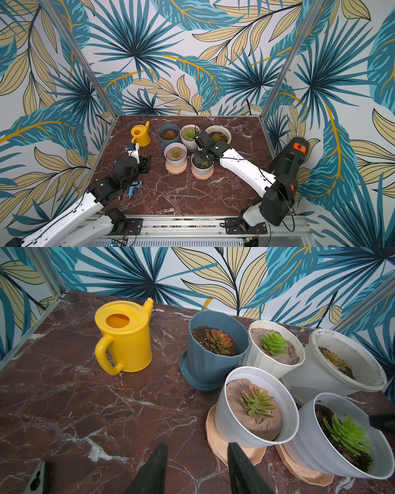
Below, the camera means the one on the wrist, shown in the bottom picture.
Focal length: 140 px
In the camera on the hand, the yellow watering can at (123, 341) is how much up or down from the gripper center line, in millimeters? A rough figure will do. Tell me briefly.
15mm up relative to the gripper axis.
i need the depth for the yellow watering can at (123, 341)
Answer in millimeters. A rough figure will do. Answer in a sentence.
I'd say 264mm.
Is the yellow watering can at (123, 341) leftward or rightward of the gripper? Tell me briefly.
My answer: left.
